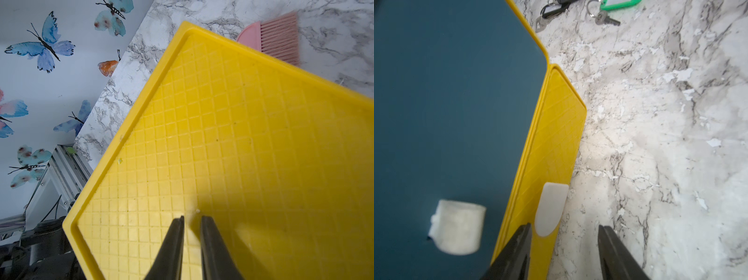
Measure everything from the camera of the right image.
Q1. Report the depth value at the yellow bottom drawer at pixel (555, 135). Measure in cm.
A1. 11.4cm

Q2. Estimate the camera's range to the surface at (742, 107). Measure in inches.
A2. 4.4in

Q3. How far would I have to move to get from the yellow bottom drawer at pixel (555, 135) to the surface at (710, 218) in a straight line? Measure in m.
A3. 0.120m

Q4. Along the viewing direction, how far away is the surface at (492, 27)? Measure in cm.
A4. 6.6cm

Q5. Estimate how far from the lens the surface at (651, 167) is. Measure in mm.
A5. 129mm

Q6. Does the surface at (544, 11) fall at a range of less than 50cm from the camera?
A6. Yes

